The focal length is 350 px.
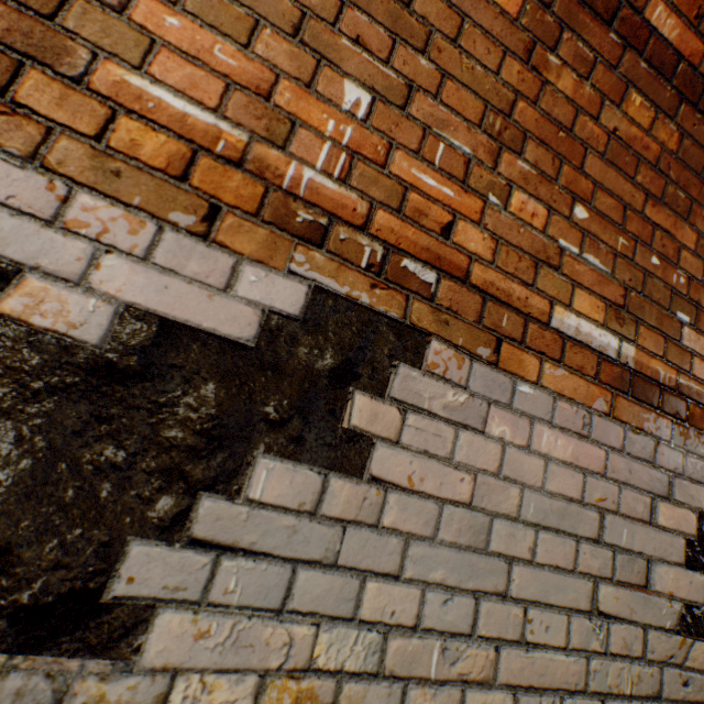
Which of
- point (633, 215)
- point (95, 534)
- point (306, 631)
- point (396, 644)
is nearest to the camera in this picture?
point (95, 534)

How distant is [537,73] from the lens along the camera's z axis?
3.59 feet

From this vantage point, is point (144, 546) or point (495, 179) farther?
point (495, 179)

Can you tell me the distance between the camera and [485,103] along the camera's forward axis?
40.9 inches

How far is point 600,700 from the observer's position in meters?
0.93

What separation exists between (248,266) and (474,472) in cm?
74

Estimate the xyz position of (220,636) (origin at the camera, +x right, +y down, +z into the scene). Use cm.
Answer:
(-23, 50, 62)

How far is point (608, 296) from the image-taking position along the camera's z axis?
1.17 m

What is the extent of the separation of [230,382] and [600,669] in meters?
1.24

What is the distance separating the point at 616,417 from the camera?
112cm

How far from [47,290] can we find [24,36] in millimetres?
494

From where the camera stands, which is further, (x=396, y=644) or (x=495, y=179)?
(x=495, y=179)

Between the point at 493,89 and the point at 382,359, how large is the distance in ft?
2.94

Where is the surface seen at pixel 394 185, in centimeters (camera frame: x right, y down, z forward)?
(11, -43, 91)

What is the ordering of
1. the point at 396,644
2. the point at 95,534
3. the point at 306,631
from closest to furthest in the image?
1. the point at 95,534
2. the point at 306,631
3. the point at 396,644

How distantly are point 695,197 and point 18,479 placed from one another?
7.09 feet

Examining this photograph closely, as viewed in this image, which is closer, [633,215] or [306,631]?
[306,631]

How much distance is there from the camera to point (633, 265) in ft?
4.03

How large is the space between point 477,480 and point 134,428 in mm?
780

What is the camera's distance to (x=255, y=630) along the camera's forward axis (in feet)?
2.14

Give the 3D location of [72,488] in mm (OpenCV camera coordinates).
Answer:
(-467, 229, 587)

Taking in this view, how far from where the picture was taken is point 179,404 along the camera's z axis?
0.66 metres

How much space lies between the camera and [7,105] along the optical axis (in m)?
0.63
